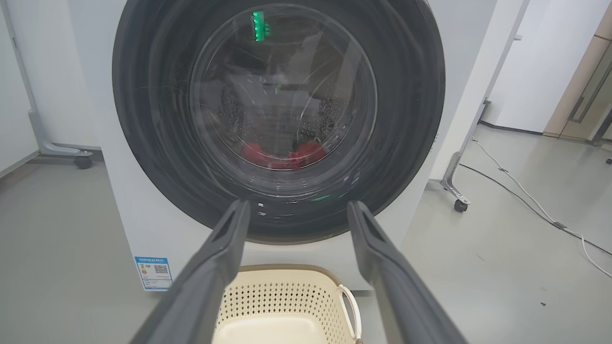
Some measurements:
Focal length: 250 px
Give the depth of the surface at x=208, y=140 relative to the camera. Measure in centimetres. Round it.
41 cm
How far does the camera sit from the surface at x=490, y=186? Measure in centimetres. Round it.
142 cm
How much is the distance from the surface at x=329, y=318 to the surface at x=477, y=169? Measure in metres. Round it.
1.59 m
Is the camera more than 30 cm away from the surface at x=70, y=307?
yes
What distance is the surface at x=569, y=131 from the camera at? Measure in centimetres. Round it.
293 cm
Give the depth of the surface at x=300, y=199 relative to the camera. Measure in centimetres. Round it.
44 cm
